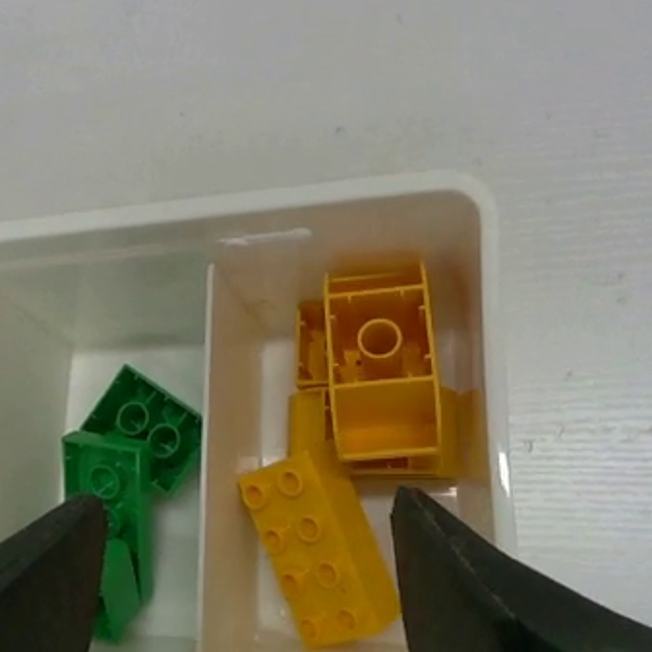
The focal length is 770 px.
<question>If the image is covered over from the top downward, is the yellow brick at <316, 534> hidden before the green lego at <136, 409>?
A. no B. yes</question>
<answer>A</answer>
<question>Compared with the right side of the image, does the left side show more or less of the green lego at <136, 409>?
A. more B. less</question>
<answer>A</answer>
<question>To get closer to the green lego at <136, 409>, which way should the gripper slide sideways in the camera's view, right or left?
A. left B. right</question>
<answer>A</answer>
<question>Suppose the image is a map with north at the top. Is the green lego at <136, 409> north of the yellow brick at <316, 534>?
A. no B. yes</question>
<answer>B</answer>
